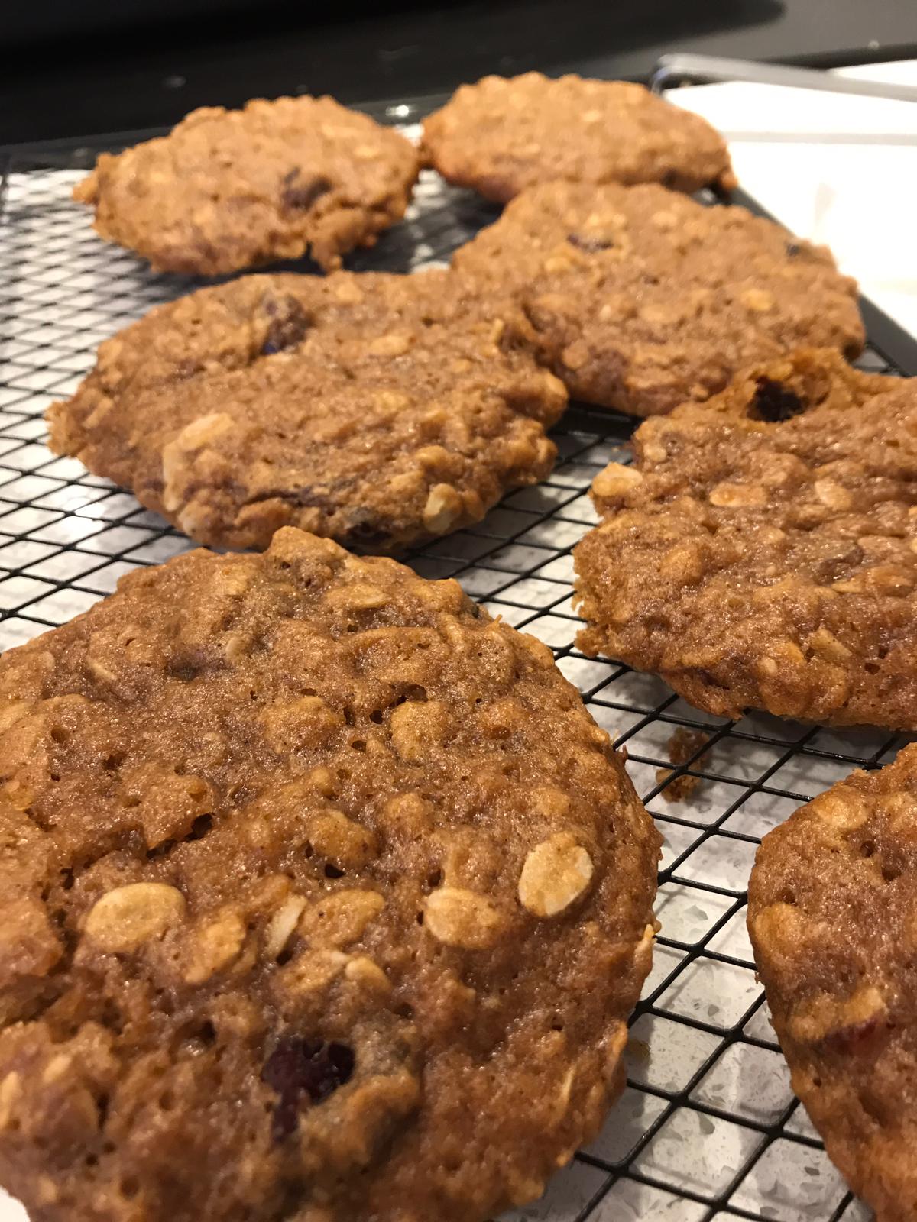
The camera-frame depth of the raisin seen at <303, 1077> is 16 centimeters.
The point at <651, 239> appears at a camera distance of 27 centimeters.
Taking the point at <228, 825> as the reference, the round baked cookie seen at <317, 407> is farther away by 6 centimeters.
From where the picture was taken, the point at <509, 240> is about 27 centimeters away.
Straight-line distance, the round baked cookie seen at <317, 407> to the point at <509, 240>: 6 centimeters.
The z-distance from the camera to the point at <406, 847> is 17 centimeters.
